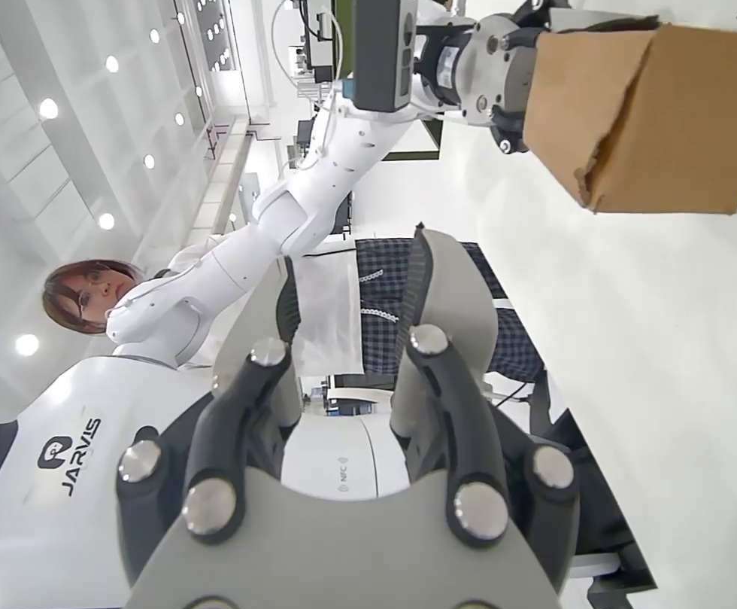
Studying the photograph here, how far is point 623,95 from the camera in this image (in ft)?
0.445

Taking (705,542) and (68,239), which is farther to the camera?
(68,239)

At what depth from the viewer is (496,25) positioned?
0.214 metres

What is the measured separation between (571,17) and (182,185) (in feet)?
21.653

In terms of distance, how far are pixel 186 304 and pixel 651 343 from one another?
0.565m

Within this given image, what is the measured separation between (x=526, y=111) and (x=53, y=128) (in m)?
5.201

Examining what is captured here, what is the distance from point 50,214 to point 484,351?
5.024 metres

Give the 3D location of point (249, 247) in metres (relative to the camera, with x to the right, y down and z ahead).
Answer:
(-0.183, -0.089, 0.541)

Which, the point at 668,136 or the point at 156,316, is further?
the point at 156,316

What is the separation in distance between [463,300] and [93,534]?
16.22 inches

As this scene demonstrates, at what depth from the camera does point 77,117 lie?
3.554 meters

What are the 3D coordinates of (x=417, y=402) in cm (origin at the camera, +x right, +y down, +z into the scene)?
(1.1, 2.2, 8.6)

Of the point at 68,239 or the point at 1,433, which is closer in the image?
the point at 1,433

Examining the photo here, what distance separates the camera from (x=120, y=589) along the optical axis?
1.074ft

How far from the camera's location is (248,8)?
5.103 meters

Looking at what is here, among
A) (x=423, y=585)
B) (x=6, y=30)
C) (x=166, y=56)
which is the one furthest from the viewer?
(x=166, y=56)

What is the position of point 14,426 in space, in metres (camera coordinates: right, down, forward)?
(-0.401, 0.141, 0.395)

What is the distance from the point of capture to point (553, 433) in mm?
815

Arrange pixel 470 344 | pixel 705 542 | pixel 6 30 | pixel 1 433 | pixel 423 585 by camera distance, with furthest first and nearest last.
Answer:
1. pixel 6 30
2. pixel 1 433
3. pixel 705 542
4. pixel 470 344
5. pixel 423 585

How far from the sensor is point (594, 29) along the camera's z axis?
0.531 ft

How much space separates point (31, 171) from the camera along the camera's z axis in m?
3.328

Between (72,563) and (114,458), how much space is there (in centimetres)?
9.0

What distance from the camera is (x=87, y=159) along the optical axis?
384.8 cm
